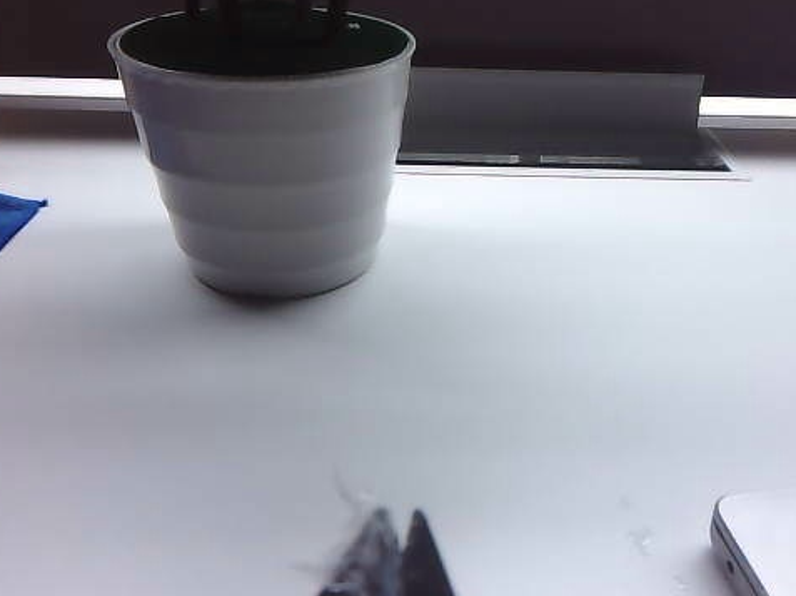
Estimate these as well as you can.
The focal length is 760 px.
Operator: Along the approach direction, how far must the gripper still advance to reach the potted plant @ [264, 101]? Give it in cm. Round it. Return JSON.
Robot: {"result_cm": 28}
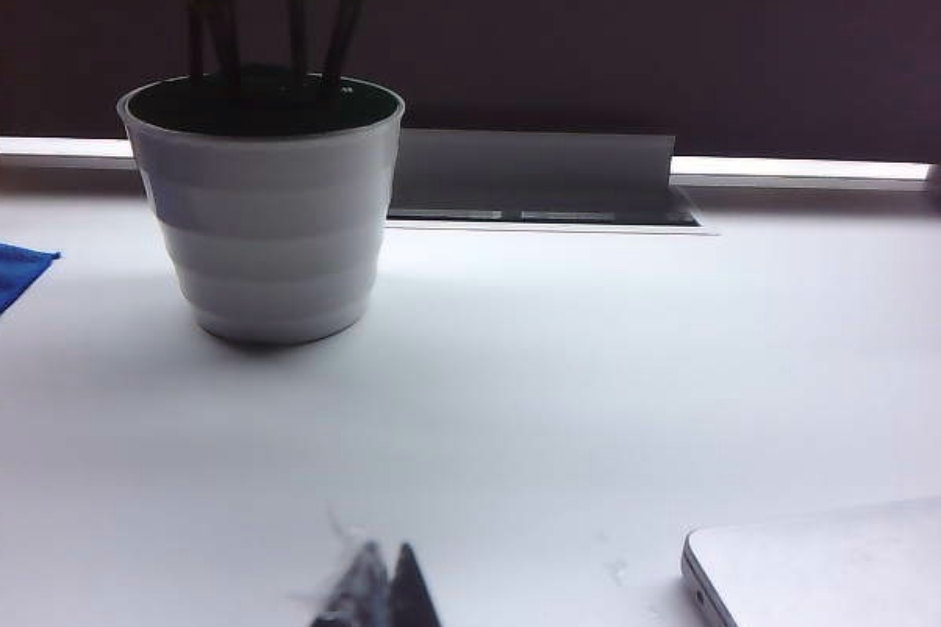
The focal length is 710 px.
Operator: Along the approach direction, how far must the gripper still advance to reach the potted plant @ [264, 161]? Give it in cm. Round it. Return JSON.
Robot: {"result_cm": 28}
